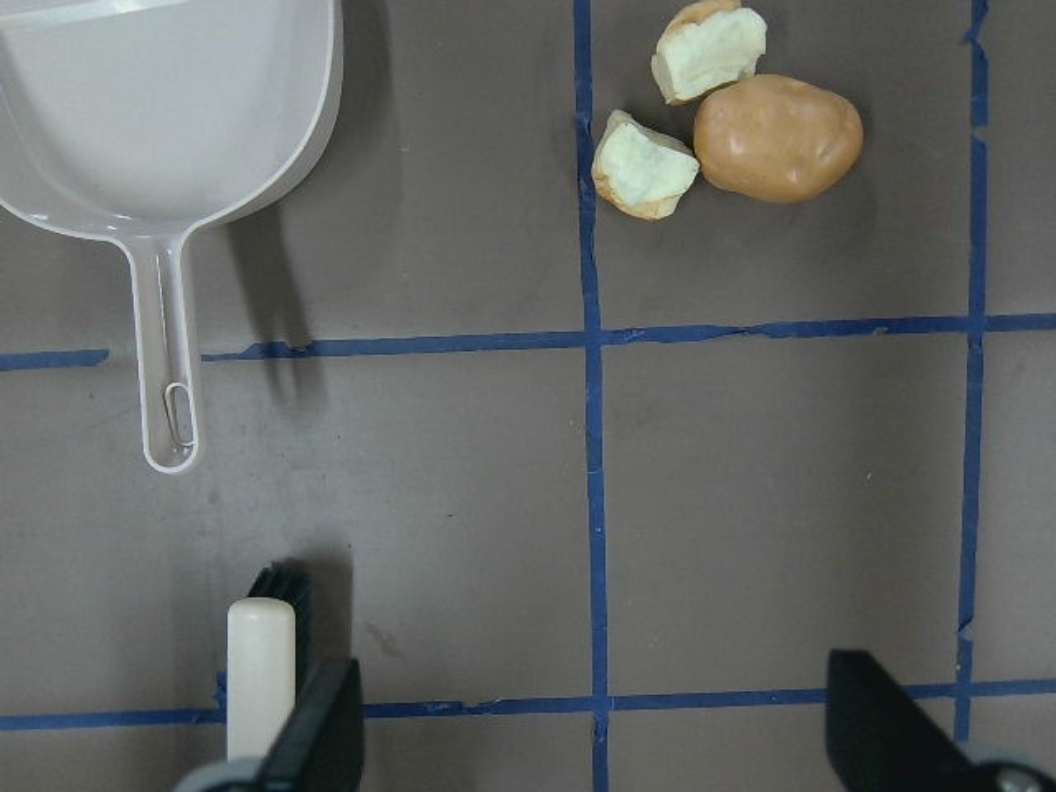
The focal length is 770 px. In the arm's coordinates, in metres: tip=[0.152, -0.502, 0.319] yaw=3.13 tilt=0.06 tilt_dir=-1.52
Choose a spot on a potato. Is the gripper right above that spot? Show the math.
Potato: at (776, 139)
Where the gripper would land: (554, 463)
Gap right in the picture ≈ 0.126 m
Gap up in the picture ≈ 0.184 m
Picture right, in the arm's axes = (cos(yaw), sin(yaw)) = (cos(3.13), sin(3.13)) = (-1.000, 0.012)
Picture up, in the arm's axes = (-sin(yaw), cos(yaw)) = (-0.012, -1.000)
Move = gap right * picture right + gap up * picture up = 0.126 * (-1.000, 0.012) + 0.184 * (-0.012, -1.000) = (-0.128, -0.182) m
Goal = tip + move = (0.152, -0.502) + (-0.128, -0.182) = (0.024, -0.684) m
Length of the move = sqrt((-0.128)^2 + (-0.182)^2) = 0.223 m
Lined up (within 0.02 m)? 0.223 >= 0.02, so no
